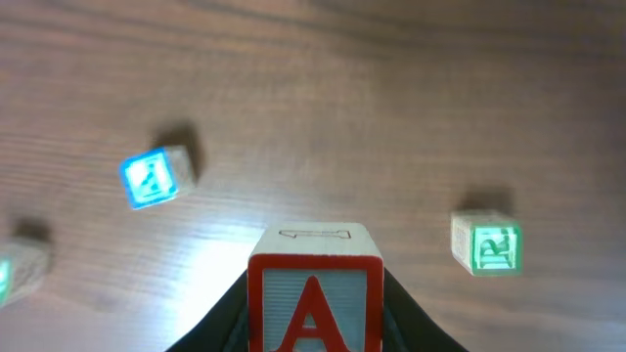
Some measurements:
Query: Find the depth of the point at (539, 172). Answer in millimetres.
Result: I'd say 215 mm.
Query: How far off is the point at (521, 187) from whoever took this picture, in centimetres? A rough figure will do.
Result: 22 cm.
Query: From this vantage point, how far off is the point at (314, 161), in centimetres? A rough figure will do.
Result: Roughly 22 cm.
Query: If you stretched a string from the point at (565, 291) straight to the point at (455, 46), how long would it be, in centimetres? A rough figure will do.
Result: I get 19 cm.
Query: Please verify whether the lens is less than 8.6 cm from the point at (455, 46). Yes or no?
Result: No
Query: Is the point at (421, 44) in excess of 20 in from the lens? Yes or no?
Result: No
